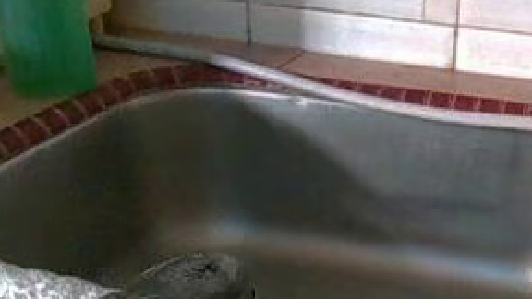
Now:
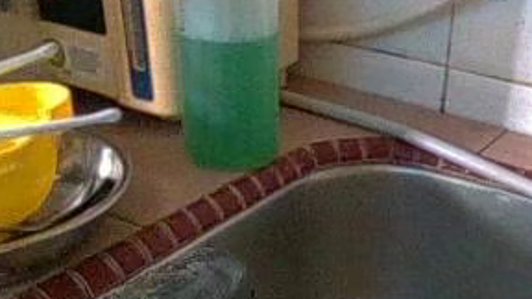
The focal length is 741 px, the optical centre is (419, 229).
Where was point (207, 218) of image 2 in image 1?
[35, 134]
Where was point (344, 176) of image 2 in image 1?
[161, 99]
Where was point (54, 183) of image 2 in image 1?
out of view
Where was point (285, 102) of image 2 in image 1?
[103, 44]
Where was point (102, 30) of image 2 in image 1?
out of view
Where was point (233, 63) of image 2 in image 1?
out of view
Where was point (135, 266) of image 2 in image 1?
out of view
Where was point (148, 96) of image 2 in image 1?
out of view
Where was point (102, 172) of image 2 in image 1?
out of view
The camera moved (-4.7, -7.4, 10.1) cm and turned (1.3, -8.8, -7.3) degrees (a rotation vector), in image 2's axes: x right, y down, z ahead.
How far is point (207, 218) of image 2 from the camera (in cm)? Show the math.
In image 1: (35, 134)
Lens distortion: small
With the camera's turn undone = (35, 134) rotated by (-1.3, 8.8, 7.3) degrees = (183, 118)
Disparity in y = 118 - 218 = -100 px
Pixels from centre = 118 - 229 = -111 px
Depth = (focal length * move down - pixels from centre * move ahead) / disparity = (741 * (-7.4) - (-111) * 10.1) / (-100) = (-5483.4 - (-1121.1)) / (-100) = -4362.3 / (-100) = 43.6 cm
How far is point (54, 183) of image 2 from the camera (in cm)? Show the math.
In image 1: out of view, so can't triangulate
Estimated depth ~ 37.4 cm
